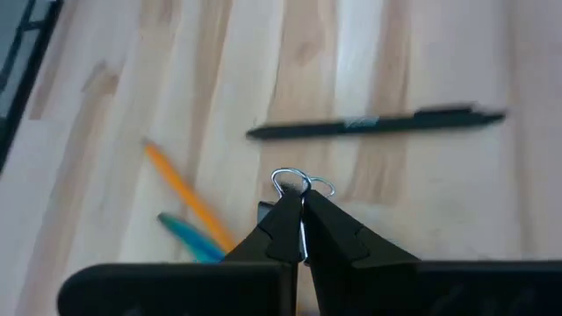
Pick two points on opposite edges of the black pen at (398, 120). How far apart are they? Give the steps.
Physical size ≈ 14.7 cm
Edge pixels: (247, 132), (504, 112)
Apparent size = √((504 − 247)² + (132 − 112)²) = 258 px
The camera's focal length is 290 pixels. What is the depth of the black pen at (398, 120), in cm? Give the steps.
Depth = focal length × physical size / apparent size = 290 × 14.7 / 258 = 16.5 cm
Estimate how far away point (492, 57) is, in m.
0.16
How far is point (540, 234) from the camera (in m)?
0.14
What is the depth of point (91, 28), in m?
0.26
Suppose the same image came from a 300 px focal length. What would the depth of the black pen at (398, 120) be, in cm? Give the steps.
Depth = focal length × physical size / apparent size = 300 × 14.7 / 258 = 17.1 cm
